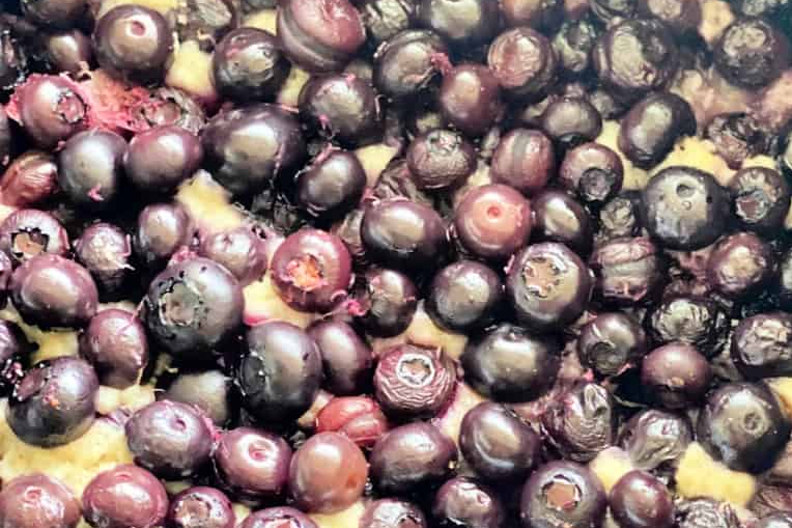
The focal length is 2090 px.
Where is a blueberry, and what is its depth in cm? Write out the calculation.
Location: (193, 310)
Edge pixels: (178, 359), (209, 260)
Span in pixels = sqrt((209 - 178)**2 + (359 - 260)**2) = 104 px
True span ~ 1.5 cm
Distance = focal length * true span / span in pixels = 2090 * 1.5 / 104 = 30.1 cm
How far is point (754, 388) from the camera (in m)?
0.321
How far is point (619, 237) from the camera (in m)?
0.327
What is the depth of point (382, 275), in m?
0.321
